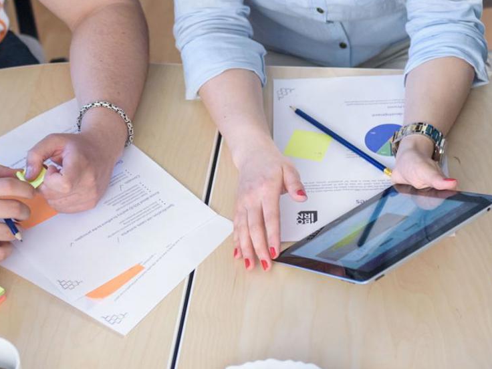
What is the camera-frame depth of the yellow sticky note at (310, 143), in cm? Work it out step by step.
Opposite edges: (287, 142), (328, 149)
Actual size across the view ≈ 5.7 cm
Size in the image = √((328 - 287)² + (149 - 142)²) = 42 px
Focal length ≈ 1020 px
Distance from the camera = focal length × actual size / size in the image = 1020 × 5.7 / 42 = 138.4 cm
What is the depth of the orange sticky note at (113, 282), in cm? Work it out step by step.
Opposite edges: (90, 299), (144, 267)
Actual size across the view ≈ 7.4 cm
Size in the image = √((144 - 90)² + (299 - 267)²) = 63 px
Distance from the camera = focal length × actual size / size in the image = 1020 × 7.4 / 63 = 119.8 cm
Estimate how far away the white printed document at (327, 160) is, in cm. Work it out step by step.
Opposite edges: (297, 78), (297, 241)
Actual size across the view ≈ 22.8 cm
Size in the image = 241 - 78 = 163 px
Distance from the camera = focal length × actual size / size in the image = 1020 × 22.8 / 163 = 142.7 cm
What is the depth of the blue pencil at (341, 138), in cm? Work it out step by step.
Opposite edges: (293, 108), (390, 173)
Actual size across the view ≈ 16.1 cm
Size in the image = √((390 - 293)² + (173 - 108)²) = 117 px
Distance from the camera = focal length × actual size / size in the image = 1020 × 16.1 / 117 = 140.4 cm
